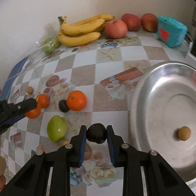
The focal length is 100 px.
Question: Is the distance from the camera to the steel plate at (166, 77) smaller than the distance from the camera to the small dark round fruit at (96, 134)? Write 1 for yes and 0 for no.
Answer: 0

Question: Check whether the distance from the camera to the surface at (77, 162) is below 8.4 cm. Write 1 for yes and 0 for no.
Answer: 1

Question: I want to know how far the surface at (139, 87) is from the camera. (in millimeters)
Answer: The surface at (139, 87) sits about 143 mm away.

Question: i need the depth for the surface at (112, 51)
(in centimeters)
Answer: Somewhere near 23.8 cm.

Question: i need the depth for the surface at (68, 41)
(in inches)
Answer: Somewhere near 11.3 in.

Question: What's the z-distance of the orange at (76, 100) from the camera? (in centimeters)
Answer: I'd estimate 16.7 cm.

